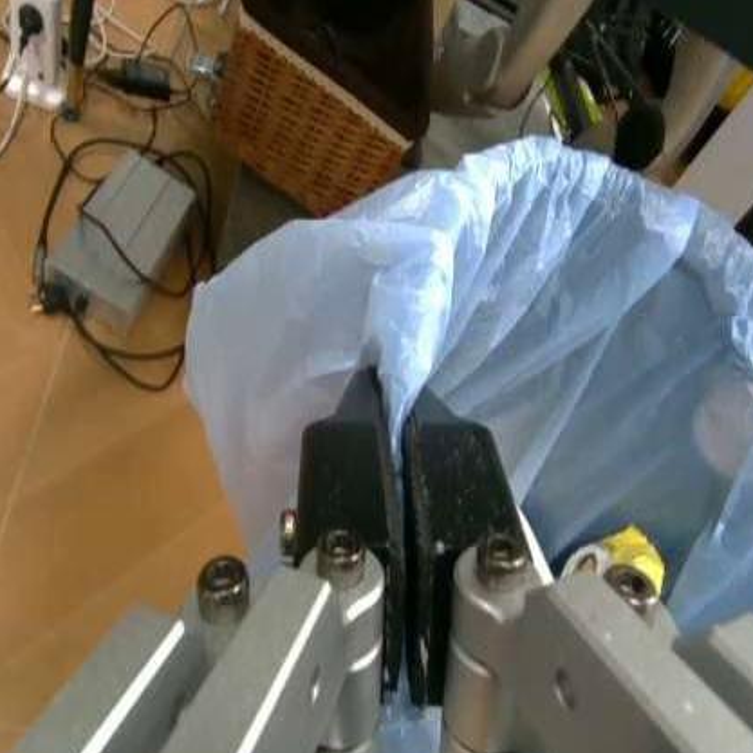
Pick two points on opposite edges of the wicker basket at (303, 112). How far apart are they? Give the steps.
Physical size: about 17.1 cm
Edges: (258, 171), (329, 79)
Apparent size = sqrt((329 - 258)^2 + (171 - 79)^2) = 116 px
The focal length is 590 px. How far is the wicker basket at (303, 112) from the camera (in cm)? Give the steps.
Distance = focal length * physical size / apparent size = 590 * 17.1 / 116 = 87.0 cm
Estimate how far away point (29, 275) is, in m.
0.875
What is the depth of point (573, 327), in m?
0.200
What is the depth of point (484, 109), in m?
1.011
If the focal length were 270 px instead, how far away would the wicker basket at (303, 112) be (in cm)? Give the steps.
Distance = focal length * physical size / apparent size = 270 * 17.1 / 116 = 39.8 cm
